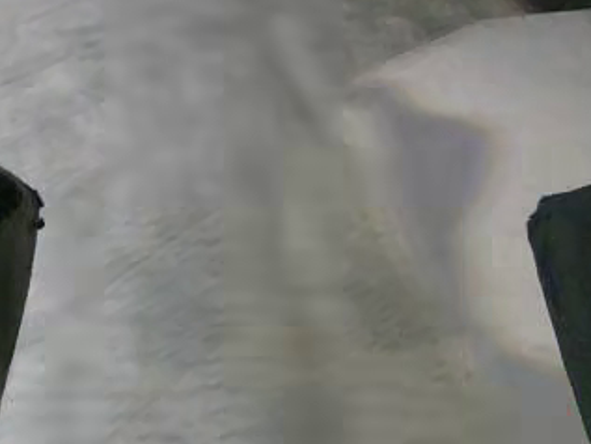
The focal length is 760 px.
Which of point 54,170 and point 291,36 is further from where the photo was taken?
point 291,36

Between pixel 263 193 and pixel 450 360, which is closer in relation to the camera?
pixel 450 360

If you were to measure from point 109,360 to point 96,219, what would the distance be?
0.493 ft

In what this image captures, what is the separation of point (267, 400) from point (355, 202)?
22.8 cm

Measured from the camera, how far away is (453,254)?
0.53 m

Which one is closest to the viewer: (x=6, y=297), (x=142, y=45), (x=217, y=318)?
(x=6, y=297)

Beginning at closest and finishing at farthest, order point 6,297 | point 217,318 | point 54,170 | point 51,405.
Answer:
1. point 6,297
2. point 51,405
3. point 217,318
4. point 54,170

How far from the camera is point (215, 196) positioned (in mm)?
678

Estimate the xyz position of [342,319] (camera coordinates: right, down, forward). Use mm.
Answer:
(35, 75, 592)

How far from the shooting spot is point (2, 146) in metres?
0.70

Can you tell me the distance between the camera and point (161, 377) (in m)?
0.53

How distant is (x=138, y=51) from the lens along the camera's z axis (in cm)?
84.6

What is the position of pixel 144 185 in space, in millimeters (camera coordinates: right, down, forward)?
(-138, -33, 677)

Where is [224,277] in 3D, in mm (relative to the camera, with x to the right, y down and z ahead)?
(-58, 44, 610)

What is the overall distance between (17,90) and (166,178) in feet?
0.70

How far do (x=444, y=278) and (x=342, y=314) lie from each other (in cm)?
9.2

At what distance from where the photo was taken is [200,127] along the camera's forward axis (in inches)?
29.61

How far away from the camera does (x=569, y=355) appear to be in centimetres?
10.2

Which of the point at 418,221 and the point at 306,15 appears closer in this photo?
the point at 418,221

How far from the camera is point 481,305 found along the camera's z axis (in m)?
0.49

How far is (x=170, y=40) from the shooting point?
34.36 inches

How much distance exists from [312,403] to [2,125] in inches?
16.36

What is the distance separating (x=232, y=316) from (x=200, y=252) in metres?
0.07
